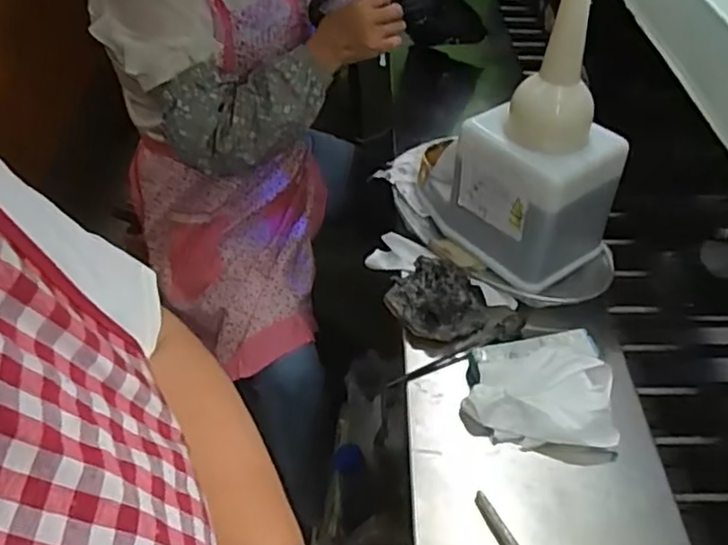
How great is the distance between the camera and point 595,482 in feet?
2.088

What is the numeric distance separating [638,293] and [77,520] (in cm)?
87.2

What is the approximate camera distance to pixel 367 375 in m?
1.174

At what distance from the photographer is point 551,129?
2.380 feet

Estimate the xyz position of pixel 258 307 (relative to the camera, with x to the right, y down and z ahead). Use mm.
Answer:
(-170, 57, 1112)

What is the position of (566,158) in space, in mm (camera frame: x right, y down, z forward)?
(217, -122, 725)

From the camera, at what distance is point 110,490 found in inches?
9.10

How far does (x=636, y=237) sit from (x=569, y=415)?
410 mm

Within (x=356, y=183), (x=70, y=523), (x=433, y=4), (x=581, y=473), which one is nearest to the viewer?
(x=70, y=523)

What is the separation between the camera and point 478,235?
0.826 m

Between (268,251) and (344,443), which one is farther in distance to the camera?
(268,251)

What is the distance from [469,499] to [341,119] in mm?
1279

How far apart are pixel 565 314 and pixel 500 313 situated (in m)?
0.086

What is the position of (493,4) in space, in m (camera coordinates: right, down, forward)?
(0.310, -0.645, 1.633)

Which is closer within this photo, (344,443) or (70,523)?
(70,523)

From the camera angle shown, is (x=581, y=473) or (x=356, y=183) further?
(x=356, y=183)

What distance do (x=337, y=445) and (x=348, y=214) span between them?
0.753 m

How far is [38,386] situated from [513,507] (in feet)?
1.611

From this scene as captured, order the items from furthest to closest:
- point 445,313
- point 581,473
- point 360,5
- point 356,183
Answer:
point 356,183 → point 360,5 → point 445,313 → point 581,473

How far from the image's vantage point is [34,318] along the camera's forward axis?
0.238 metres

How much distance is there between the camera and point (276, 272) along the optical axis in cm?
116.5

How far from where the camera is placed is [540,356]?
2.314 ft

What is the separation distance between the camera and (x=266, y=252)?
117.5cm
